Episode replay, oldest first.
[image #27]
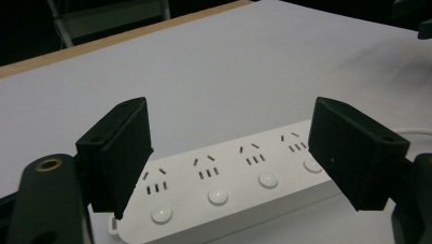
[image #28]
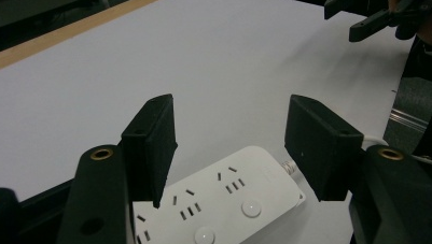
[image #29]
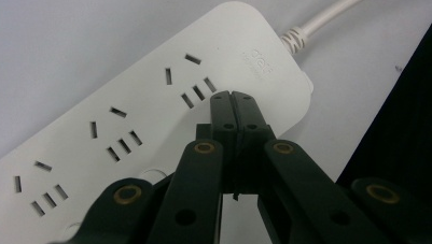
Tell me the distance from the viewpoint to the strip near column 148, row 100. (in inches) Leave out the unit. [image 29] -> 4.2
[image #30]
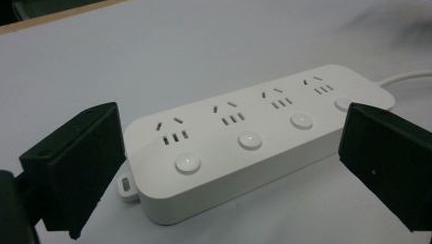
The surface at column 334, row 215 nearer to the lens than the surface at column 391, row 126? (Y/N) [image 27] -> Y
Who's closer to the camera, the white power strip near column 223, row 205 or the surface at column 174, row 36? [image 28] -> white power strip near column 223, row 205
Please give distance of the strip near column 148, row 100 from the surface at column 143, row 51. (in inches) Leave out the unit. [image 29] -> 1.8
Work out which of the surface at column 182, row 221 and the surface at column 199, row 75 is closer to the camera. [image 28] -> surface at column 182, row 221
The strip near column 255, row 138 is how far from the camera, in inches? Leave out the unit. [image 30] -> 5.9
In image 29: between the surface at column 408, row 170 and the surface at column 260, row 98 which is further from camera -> surface at column 408, row 170
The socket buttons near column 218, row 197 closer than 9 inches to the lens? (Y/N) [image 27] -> Y
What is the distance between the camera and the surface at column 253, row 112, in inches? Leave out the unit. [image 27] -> 11.7
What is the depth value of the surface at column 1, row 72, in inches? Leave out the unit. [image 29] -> 5.2
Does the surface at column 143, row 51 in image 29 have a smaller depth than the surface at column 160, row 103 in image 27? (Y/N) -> Y
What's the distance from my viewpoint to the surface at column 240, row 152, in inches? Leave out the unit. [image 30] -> 5.6
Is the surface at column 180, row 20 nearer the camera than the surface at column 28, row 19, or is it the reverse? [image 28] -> surface at column 180, row 20
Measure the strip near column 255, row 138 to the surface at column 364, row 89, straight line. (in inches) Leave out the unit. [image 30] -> 4.4
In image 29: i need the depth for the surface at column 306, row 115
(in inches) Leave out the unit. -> 5.6
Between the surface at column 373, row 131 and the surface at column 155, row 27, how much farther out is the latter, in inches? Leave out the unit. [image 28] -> 7.0
